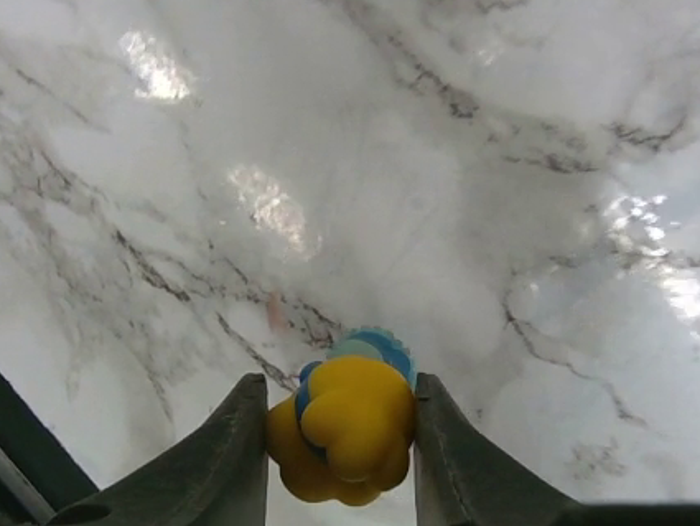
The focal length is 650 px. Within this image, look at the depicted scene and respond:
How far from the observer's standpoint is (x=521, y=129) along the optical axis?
6.98 inches

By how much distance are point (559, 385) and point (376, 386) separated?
0.081 meters

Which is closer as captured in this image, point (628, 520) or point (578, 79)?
point (628, 520)

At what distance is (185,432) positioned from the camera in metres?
0.210

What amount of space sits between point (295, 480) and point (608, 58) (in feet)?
0.434

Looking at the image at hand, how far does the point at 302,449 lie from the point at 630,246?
0.355ft

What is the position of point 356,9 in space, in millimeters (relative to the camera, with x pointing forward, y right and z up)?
(180, 2, 69)

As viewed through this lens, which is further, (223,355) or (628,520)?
(223,355)

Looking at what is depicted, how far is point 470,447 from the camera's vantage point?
9.6 centimetres

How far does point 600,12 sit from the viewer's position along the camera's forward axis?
6.67 inches

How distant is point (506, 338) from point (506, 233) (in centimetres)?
3.1

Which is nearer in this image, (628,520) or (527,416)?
(628,520)

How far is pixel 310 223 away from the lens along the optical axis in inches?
7.56

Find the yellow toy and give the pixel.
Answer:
(343, 434)

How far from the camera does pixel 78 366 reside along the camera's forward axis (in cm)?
21.4

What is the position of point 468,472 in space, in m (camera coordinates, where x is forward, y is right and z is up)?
(0.086, 0.016, -0.029)

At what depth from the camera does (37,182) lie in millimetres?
205

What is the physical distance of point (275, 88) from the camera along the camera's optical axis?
188mm
